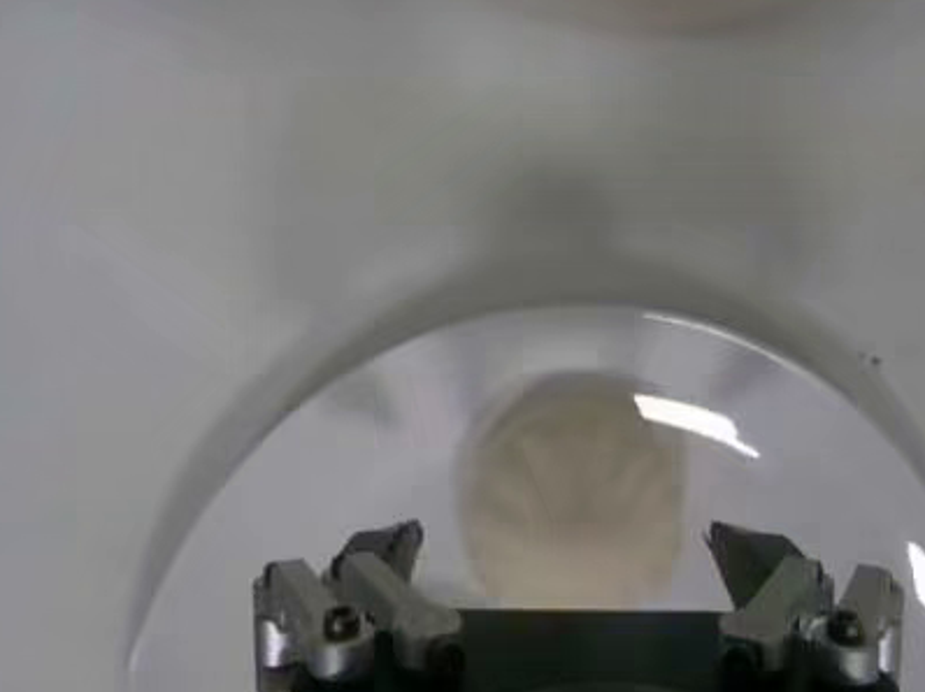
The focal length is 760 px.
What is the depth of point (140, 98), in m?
0.278
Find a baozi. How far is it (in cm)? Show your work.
Location: (575, 486)
Edge pixels: (462, 480), (684, 500)
Apparent span = √((684 − 462)² + (500 − 480)²) = 223 px
Physical span ≈ 8.3 cm
Distance from the camera = focal length × physical span / apparent span = 760 × 8.3 / 223 = 28.3 cm
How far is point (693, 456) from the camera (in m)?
0.284
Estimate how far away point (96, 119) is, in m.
0.276
